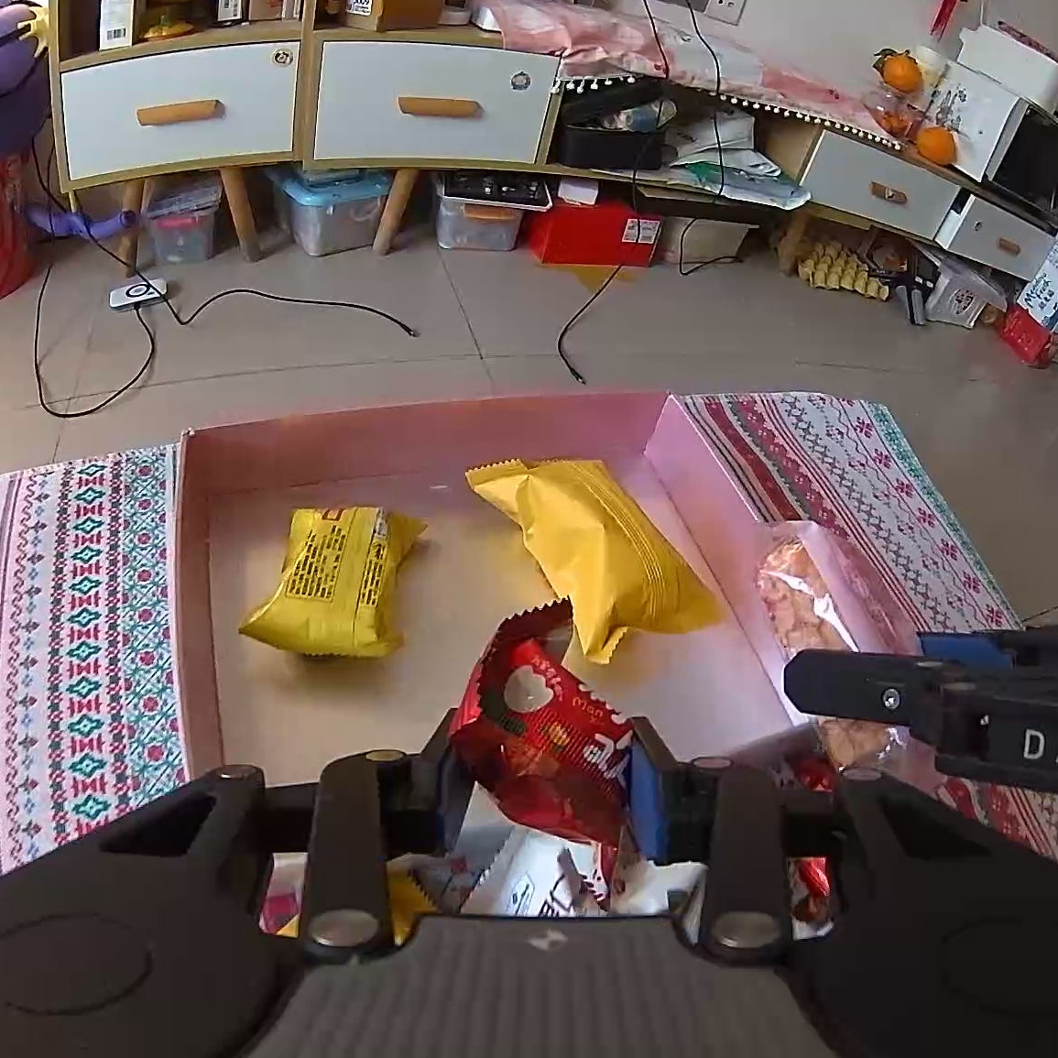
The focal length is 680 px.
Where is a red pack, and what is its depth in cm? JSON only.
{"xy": [545, 746], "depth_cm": 13.2}
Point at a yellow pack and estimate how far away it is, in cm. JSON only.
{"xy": [336, 588], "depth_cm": 24.9}
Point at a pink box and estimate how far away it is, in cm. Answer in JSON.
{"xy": [255, 704], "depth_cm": 25.0}
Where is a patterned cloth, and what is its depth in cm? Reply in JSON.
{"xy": [5, 680], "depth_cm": 22.4}
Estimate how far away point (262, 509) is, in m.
0.30
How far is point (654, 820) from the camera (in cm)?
10.2
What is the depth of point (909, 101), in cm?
117.1
